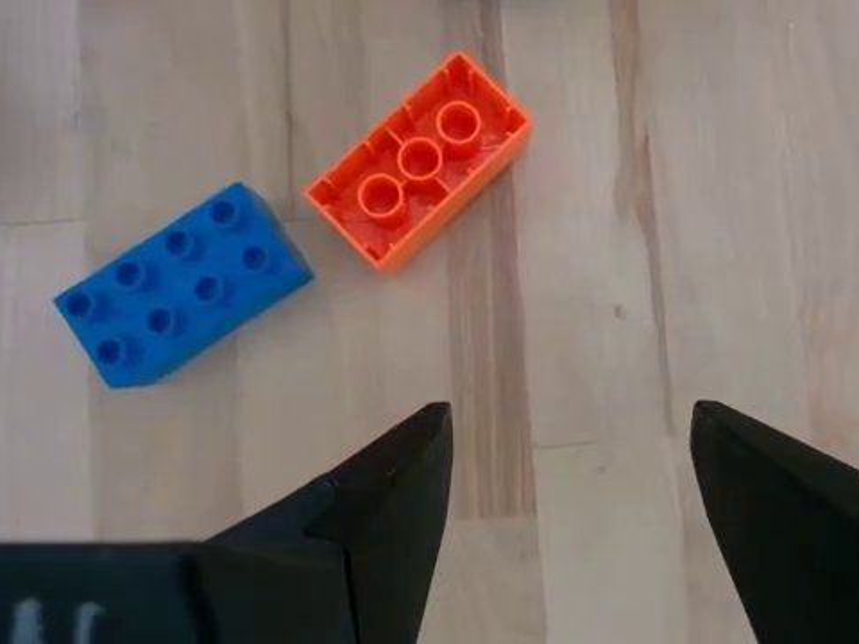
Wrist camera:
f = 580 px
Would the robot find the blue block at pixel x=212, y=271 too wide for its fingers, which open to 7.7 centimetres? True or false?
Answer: False.
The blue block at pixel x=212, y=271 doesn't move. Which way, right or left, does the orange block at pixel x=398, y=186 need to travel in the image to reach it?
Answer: Left.
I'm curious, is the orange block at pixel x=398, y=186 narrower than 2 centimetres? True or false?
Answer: False.
